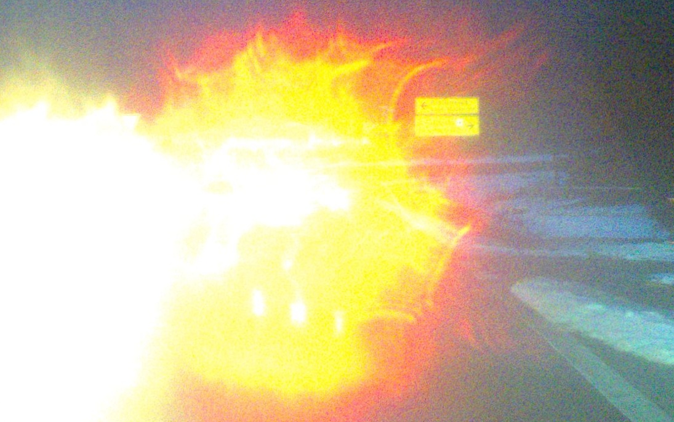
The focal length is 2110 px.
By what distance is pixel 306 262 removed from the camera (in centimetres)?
3307

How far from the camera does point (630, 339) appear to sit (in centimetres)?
1796

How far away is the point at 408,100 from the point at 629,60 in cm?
3628

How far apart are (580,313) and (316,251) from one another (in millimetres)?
12840

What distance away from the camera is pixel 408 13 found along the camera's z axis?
72657 millimetres

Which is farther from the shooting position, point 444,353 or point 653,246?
point 444,353

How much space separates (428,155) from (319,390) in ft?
191

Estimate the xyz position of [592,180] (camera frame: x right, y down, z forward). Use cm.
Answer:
(670, -81, 5534)

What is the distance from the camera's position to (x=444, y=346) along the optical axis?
73.0 metres

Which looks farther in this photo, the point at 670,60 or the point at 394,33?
the point at 394,33

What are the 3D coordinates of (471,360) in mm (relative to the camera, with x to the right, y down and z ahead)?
(4652, 5130, 72836)

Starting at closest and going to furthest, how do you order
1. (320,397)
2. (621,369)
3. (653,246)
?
1. (320,397)
2. (621,369)
3. (653,246)

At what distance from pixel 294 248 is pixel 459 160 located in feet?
132

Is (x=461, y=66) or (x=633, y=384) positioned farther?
(x=461, y=66)

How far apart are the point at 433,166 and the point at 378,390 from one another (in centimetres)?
5858

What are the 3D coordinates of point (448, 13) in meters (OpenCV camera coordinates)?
(3.83, -6.74, 72.58)

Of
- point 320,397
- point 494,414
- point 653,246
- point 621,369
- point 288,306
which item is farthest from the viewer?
point 494,414

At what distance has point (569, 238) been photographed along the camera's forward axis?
38.0 metres

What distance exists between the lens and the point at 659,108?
3572 cm

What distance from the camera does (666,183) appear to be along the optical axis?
116 feet

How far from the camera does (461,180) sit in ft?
239

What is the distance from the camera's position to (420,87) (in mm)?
72948

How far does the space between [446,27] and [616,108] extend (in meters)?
35.6
